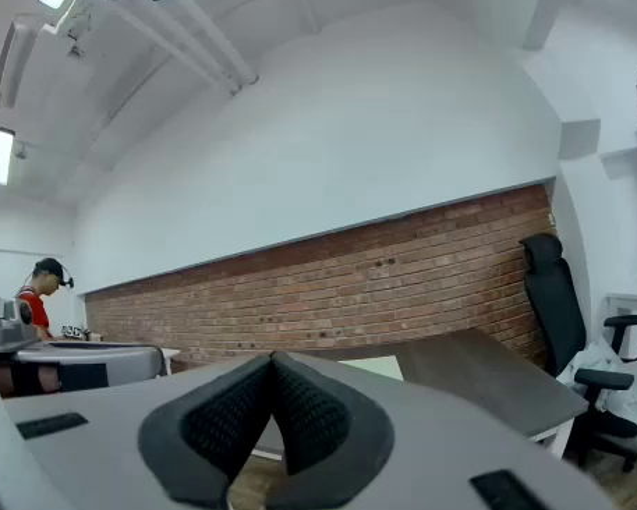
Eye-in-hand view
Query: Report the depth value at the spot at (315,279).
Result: 129 cm.
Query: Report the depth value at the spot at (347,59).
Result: 117 cm.
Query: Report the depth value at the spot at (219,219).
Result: 134 cm.
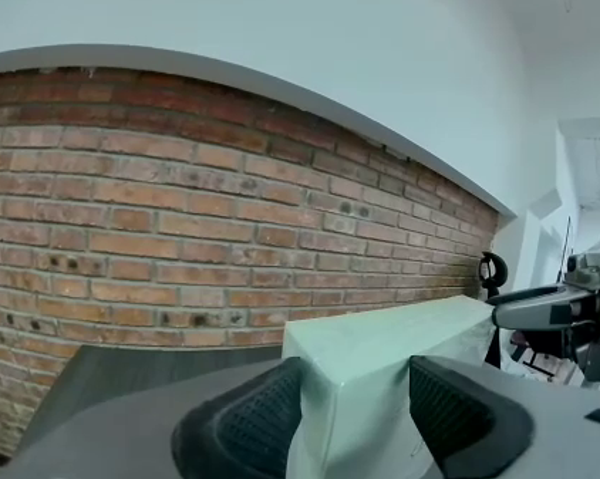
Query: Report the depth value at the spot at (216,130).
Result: 52 cm.
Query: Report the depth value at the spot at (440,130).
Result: 57 cm.
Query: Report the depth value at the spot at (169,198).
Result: 51 cm.
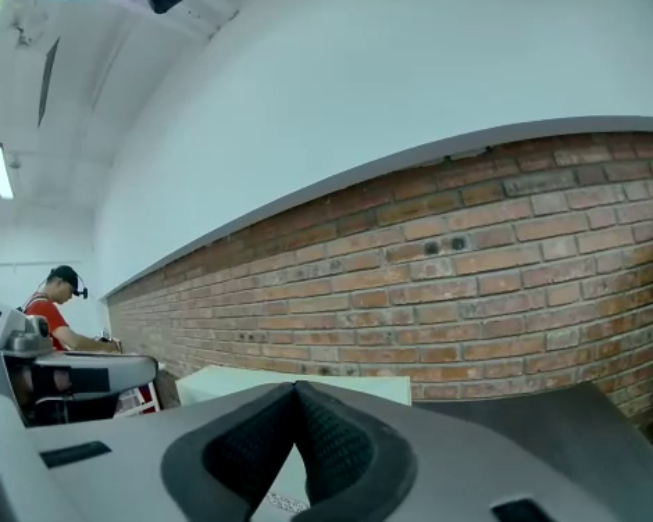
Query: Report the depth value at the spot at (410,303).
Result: 58 cm.
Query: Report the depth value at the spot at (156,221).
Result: 102 cm.
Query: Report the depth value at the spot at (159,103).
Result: 114 cm.
